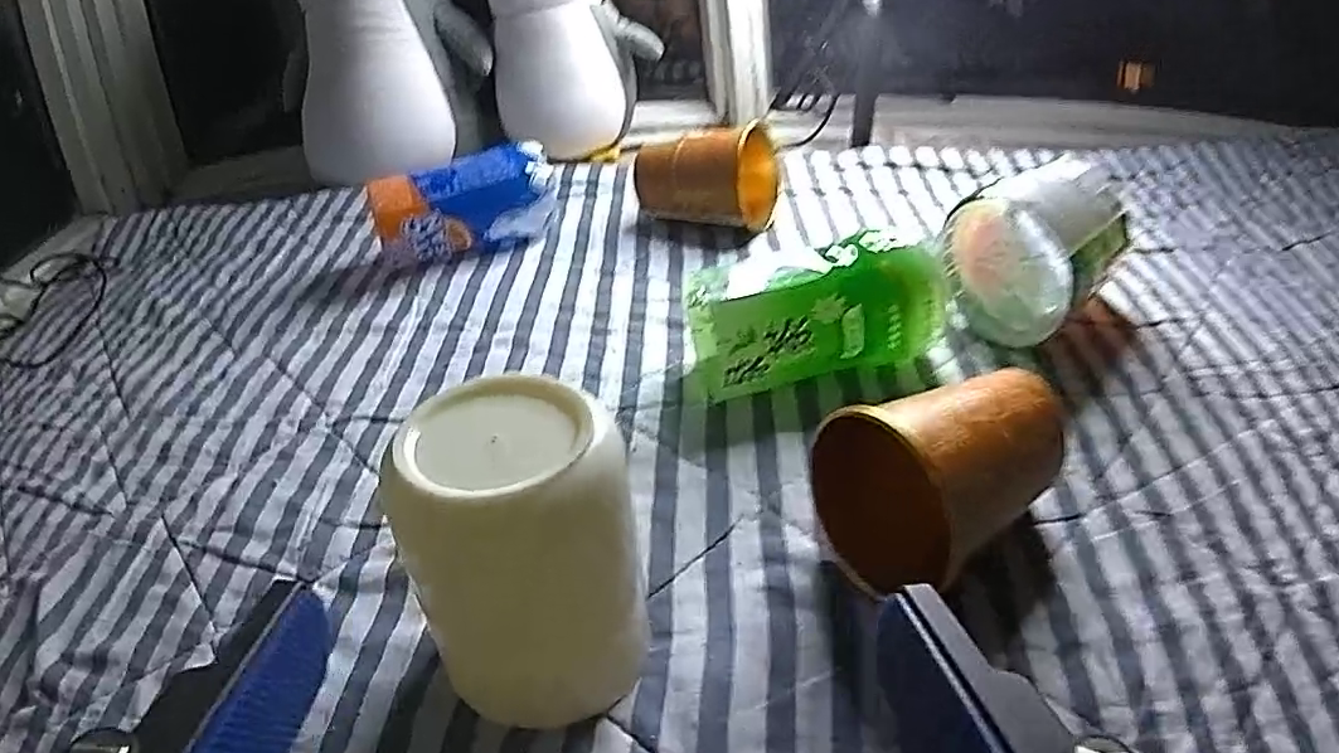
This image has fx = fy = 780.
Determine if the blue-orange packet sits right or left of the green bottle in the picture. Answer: Left
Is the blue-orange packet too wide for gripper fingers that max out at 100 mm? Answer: No
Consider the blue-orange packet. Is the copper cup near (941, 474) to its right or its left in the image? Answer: Right
